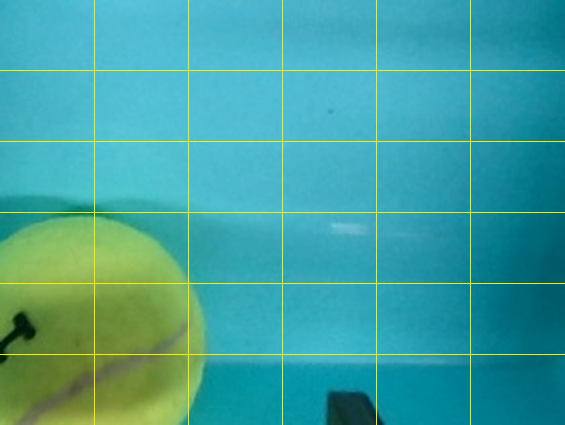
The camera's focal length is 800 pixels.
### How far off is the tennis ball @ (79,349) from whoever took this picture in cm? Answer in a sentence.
That's 18.6 cm.

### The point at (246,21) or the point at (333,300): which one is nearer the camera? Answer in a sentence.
The point at (246,21) is closest.

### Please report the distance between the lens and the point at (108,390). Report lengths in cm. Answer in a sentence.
It's roughly 18.9 cm from the lens.

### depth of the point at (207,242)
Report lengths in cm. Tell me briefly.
23.5 cm, roughly.

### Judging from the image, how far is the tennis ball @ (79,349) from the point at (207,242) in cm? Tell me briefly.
Looks like 6.0 cm.

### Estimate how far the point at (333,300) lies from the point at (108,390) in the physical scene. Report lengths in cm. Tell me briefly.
About 8.5 cm.

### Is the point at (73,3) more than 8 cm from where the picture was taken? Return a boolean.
True

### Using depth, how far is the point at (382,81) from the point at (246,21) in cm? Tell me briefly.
Close to 4.1 cm.

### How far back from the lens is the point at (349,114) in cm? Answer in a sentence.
The depth is 22.2 cm.

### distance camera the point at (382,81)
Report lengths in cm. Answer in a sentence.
That's 21.9 cm.

